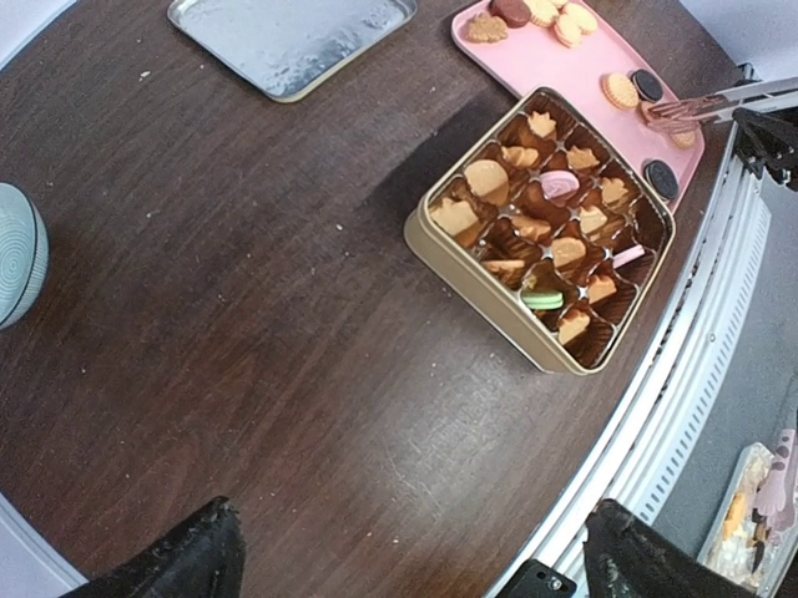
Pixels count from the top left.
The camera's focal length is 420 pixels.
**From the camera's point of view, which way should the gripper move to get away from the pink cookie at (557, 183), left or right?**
Left

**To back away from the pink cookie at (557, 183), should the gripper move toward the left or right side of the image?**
Left

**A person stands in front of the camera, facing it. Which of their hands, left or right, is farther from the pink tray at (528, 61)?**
Right

